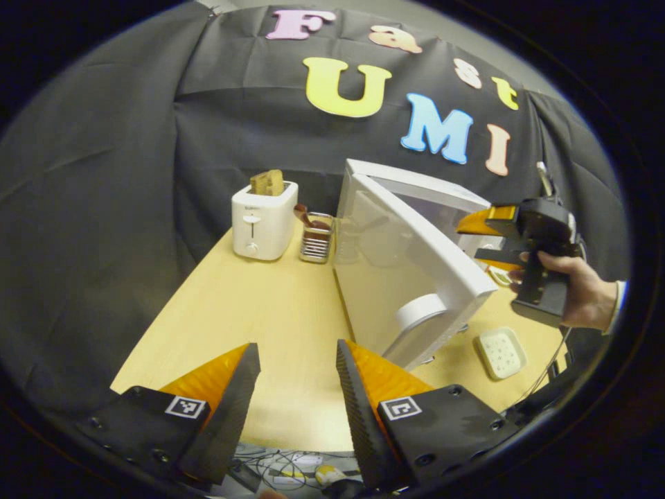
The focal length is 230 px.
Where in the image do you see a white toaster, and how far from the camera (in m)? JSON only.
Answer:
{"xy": [262, 221], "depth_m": 0.475}

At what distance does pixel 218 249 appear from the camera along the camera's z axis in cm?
54.0

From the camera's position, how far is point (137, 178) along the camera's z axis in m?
0.450

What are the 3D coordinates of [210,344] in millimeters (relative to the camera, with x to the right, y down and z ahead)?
(-201, 185, 300)

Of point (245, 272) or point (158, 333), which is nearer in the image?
point (158, 333)

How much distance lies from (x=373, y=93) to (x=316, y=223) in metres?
0.691

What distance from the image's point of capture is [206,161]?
2.243ft

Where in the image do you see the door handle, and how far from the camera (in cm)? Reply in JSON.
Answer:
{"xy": [419, 315], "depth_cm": 17.1}

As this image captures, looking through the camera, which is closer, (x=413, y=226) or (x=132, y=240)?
(x=413, y=226)

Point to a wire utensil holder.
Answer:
[314, 239]

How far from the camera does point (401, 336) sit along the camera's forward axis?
0.599 feet

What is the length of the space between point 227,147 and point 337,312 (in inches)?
29.49

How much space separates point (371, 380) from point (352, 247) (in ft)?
1.146

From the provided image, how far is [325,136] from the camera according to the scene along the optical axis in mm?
767

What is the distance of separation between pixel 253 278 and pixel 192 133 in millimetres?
680

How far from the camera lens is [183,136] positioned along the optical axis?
0.585m

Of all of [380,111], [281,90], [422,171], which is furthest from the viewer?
[422,171]

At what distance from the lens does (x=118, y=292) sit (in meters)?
0.425

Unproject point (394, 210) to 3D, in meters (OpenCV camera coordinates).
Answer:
(0.081, -0.057, 0.273)

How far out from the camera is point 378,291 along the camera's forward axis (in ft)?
0.990
